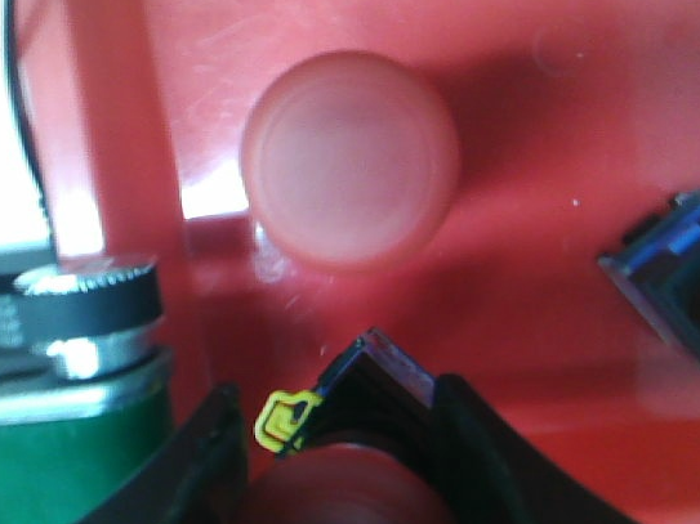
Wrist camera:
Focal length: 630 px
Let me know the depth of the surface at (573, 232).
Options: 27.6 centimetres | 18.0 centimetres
18.0 centimetres
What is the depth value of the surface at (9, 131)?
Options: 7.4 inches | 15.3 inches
7.4 inches
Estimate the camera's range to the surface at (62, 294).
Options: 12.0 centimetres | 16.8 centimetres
12.0 centimetres
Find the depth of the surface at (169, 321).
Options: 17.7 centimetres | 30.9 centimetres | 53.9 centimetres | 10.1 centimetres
17.7 centimetres
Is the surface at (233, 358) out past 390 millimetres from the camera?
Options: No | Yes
No
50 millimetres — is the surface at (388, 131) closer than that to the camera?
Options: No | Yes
No
